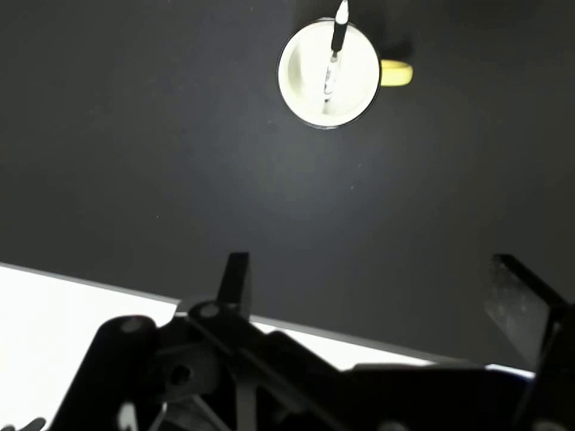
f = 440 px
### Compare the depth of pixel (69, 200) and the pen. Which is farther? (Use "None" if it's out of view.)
pixel (69, 200)

